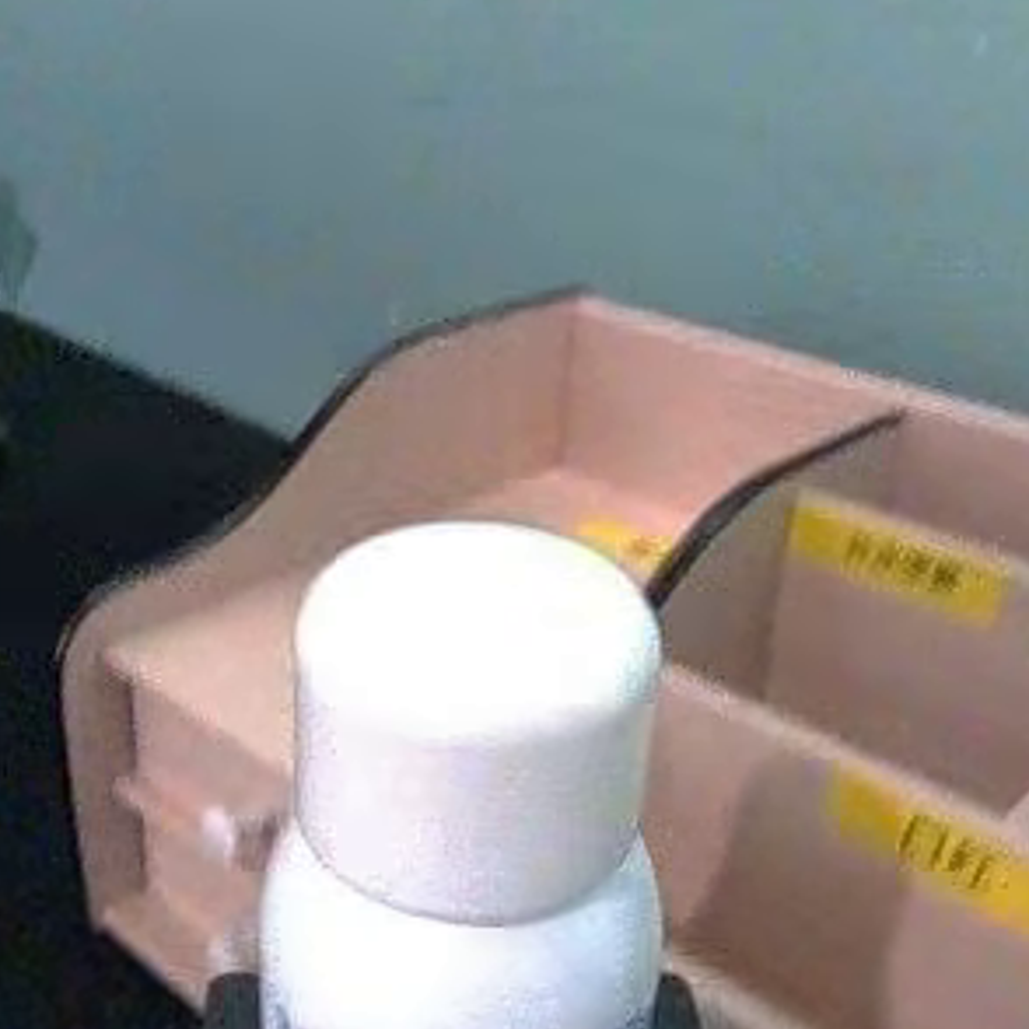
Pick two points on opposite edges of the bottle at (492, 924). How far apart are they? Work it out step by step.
Real size ≈ 3.8 cm
Edge pixels: (260, 924), (656, 924)
Size in pixels = 656 − 260 = 396 px
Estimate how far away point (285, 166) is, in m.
0.625
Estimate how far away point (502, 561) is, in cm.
12.2
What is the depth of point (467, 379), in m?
0.390
